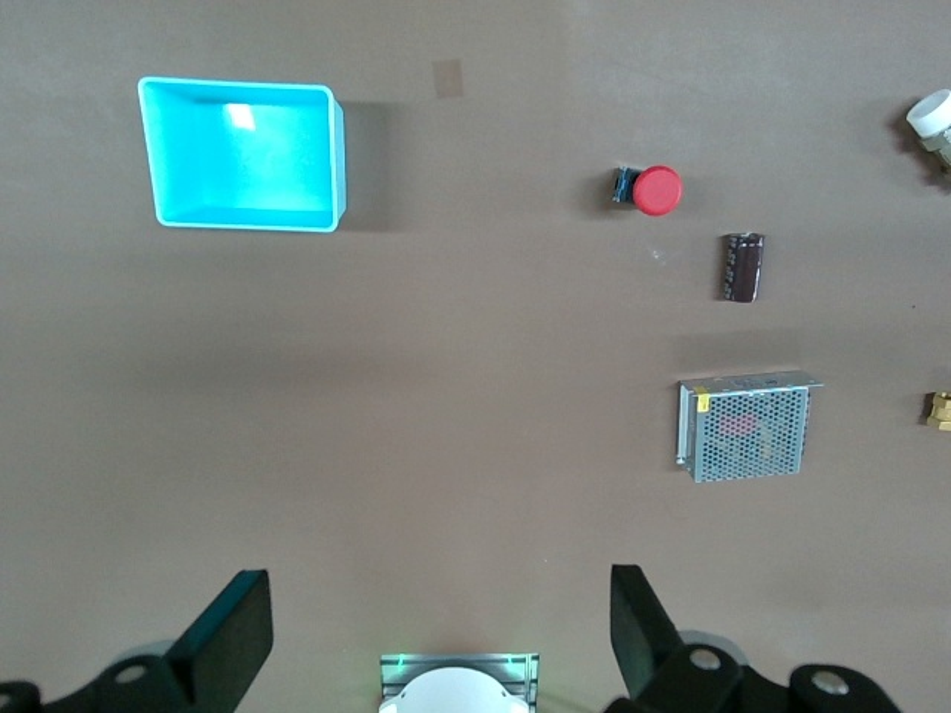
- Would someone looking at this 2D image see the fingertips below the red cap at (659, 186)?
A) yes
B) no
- A
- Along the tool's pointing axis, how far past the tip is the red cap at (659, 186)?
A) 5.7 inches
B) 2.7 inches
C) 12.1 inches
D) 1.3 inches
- C
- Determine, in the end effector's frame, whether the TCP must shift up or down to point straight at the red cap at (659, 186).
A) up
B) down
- A
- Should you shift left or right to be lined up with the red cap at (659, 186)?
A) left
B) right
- B
